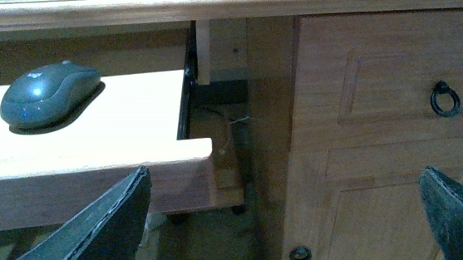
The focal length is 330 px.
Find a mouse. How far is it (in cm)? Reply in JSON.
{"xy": [43, 96], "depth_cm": 25.8}
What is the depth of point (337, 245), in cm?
59.2
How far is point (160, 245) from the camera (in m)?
0.935
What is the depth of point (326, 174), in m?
0.487
